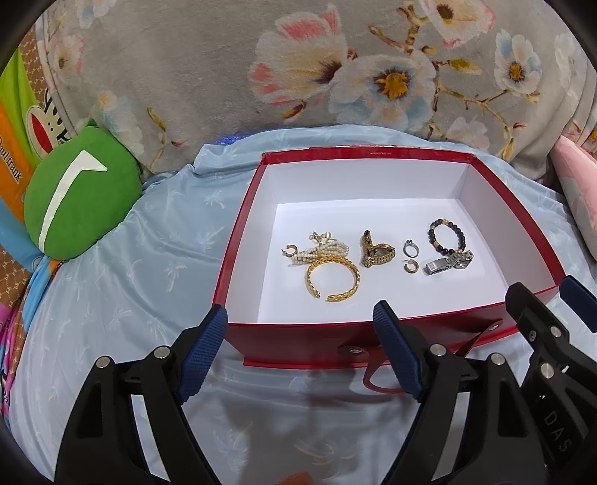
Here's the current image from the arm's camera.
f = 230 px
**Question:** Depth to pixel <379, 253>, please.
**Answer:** 264mm

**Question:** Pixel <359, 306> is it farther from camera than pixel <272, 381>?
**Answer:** yes

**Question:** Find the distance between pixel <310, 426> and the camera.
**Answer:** 146mm

